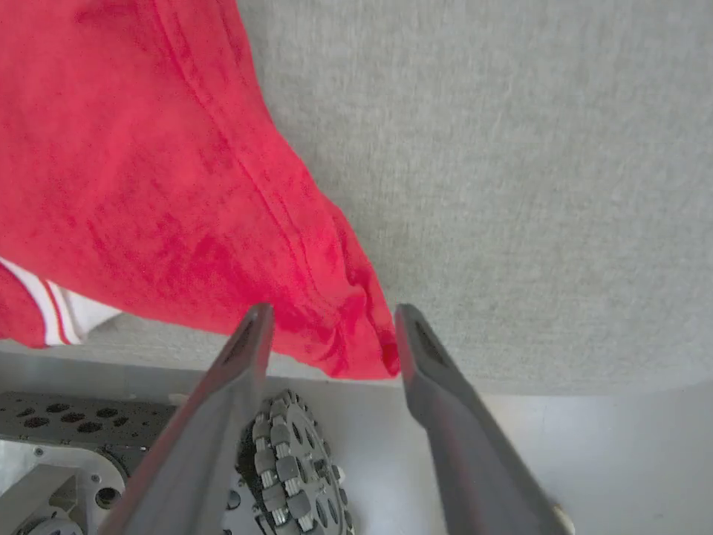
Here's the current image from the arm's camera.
The real-world distance between the surface at [360, 297] and the surface at [648, 156] is approximately 5.4 in.
The camera sees the surface at [685, 280] at a depth of 6.8 in.
The surface at [648, 156] and the surface at [360, 297] differ in depth, and the closer of them is the surface at [360, 297].
